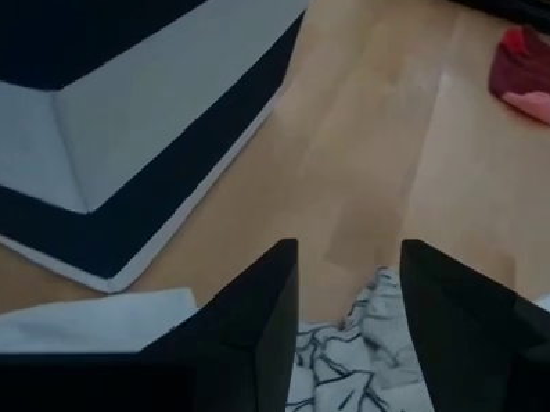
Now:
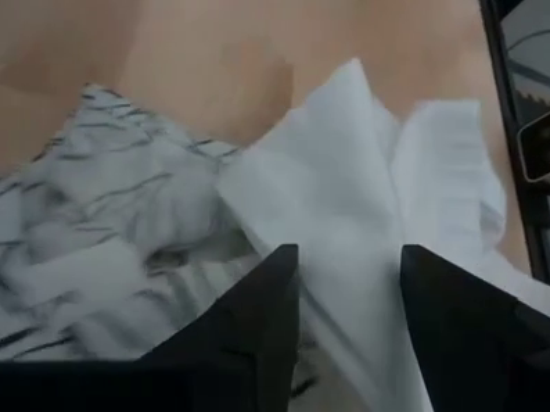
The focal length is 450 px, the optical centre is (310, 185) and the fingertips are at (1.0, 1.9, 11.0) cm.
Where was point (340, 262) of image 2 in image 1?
out of view
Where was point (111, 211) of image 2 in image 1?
[413, 360]
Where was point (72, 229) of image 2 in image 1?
[397, 369]
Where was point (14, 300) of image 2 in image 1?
[380, 410]
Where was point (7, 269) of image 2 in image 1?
[374, 389]
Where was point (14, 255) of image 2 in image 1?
[374, 381]
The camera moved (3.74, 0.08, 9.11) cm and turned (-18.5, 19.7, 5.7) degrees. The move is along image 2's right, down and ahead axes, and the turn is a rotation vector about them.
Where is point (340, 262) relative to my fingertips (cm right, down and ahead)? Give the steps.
In image 1: out of view, so can't triangulate
Depth ~ 11.6 cm
Right of the camera = (x - centre x) * depth / focal length = (340 - 310) * 11.6 / 450 = 0.8 cm
Down from the camera = (y - centre y) * depth / focal length = (262 - 185) * 11.6 / 450 = 2.0 cm
Offset = (right, down, depth) - fingertips = (0.8, 2.0, 11.6) - (1.0, 1.9, 11.0) = (-0.2, 0.1, 0.6) cm
Would closing now pinch that exact spot? maybe
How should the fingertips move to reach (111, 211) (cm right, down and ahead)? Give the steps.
In image 1: (413, 360)
Lens distortion: small
Corrected for the turn = (413, 360) rotated by (18.5, -19.7, -5.7) degrees = (262, 201)
Shift in x = 262 - 111 = 151 px
Pixels from centre = 262 - 310 = -48 px
Depth = (focal length * move right - pixels from centre * move ahead) / shift = (450 * 3.74 - (-48) * 9.11) / 151 = (1683 - (-437.28)) / 151 = 2120.28 / 151 = 14.0 cm
Right of the camera = (x - centre x) * depth / focal length = (111 - 310) * 14.0 / 450 = -6.2 cm
Down from the camera = (y - centre y) * depth / focal length = (211 - 185) * 14.0 / 450 = 0.8 cm
Offset = (right, down, depth) - fingertips = (-6.2, 0.8, 14.0) - (1.0, 1.9, 11.0) = (-7.2, -1.1, 3.0) cm
Would closing now pinch that exact spot? no
